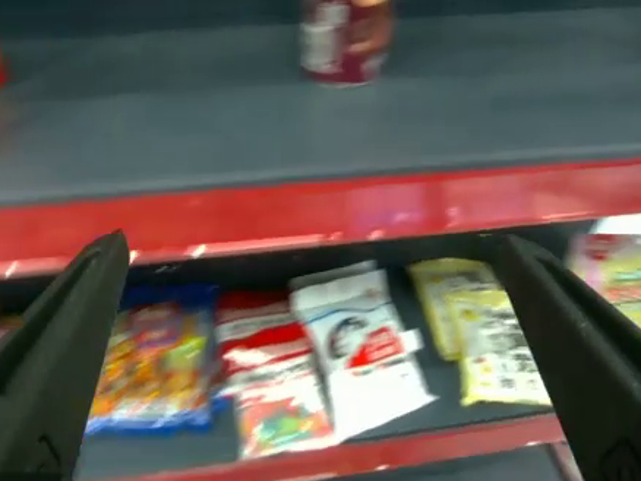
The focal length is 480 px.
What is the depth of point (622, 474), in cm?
8.3
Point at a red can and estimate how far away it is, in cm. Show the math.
Pixel: (347, 24)
Endpoints: (302, 42), (390, 42)
Apparent size = 390 - 302 = 88 px
Actual size ≈ 7.2 cm
Distance = focal length × actual size / apparent size = 480 × 7.2 / 88 = 39.3 cm
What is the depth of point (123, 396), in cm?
61.4
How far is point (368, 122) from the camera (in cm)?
35.8
